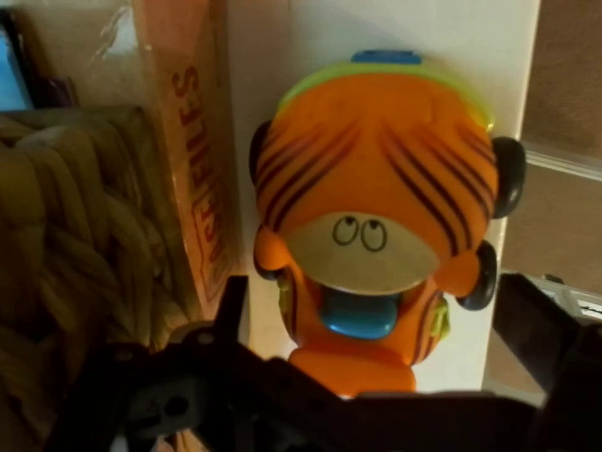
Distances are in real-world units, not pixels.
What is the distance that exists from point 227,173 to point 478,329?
0.14 metres

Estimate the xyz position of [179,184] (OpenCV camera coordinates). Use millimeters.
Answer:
(-42, -14, 157)

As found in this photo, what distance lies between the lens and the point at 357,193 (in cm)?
13.5

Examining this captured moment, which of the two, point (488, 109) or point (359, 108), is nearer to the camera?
point (359, 108)

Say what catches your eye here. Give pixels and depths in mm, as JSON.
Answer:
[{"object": "orange toy car", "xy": [377, 169], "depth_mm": 134}]

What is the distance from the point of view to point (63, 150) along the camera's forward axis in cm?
10.8

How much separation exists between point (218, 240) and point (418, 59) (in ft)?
0.34

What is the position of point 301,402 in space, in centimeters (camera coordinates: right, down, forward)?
(0.0, 3.3, 8.5)

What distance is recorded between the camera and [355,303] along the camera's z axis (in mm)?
162

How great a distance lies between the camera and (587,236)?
1.27 metres

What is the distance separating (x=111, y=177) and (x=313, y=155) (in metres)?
0.06

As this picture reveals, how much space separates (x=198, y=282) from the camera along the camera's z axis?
18.0cm

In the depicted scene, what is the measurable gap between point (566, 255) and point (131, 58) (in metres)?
1.43

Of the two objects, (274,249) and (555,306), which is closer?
(555,306)

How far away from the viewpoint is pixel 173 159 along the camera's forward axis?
15.2 cm

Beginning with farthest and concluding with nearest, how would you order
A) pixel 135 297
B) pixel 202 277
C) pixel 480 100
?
pixel 202 277
pixel 480 100
pixel 135 297

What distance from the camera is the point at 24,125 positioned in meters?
0.13

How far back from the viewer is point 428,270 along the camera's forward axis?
13.8 cm
